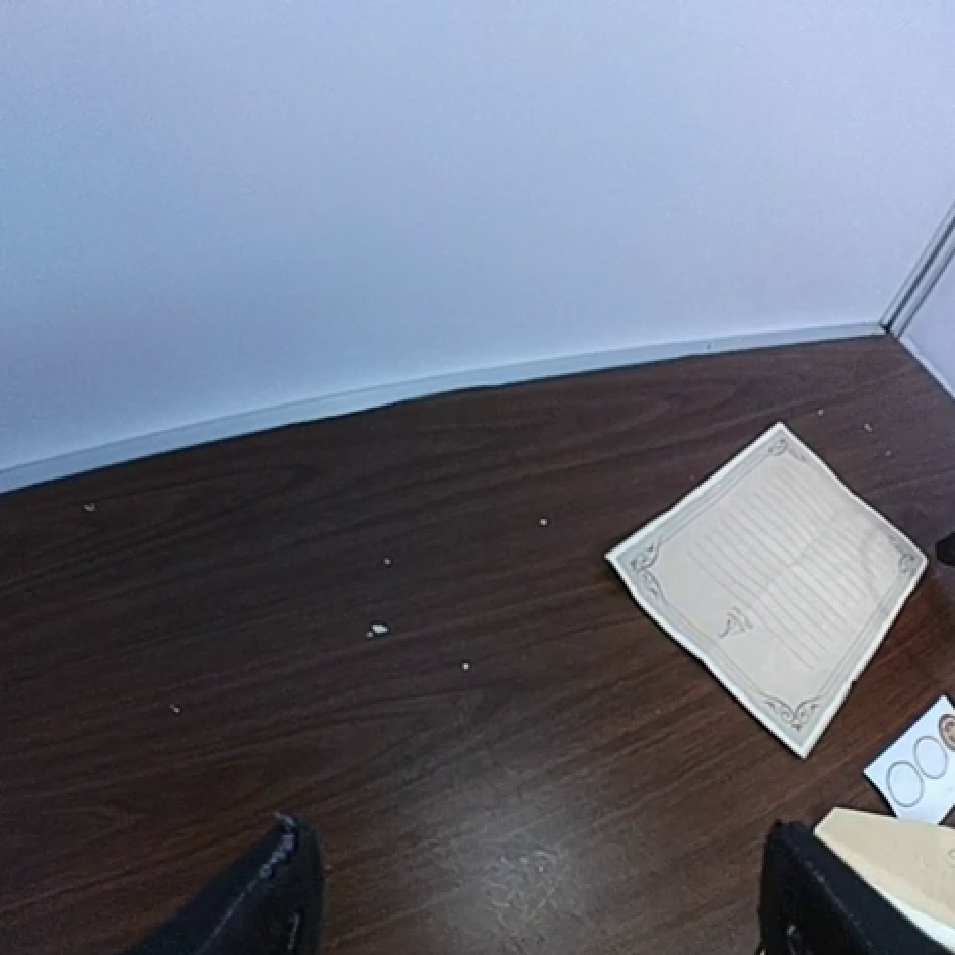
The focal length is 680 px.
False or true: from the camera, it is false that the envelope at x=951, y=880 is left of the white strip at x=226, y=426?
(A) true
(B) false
(A) true

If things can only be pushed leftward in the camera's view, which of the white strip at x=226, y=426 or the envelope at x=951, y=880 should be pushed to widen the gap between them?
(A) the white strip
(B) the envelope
(A) the white strip

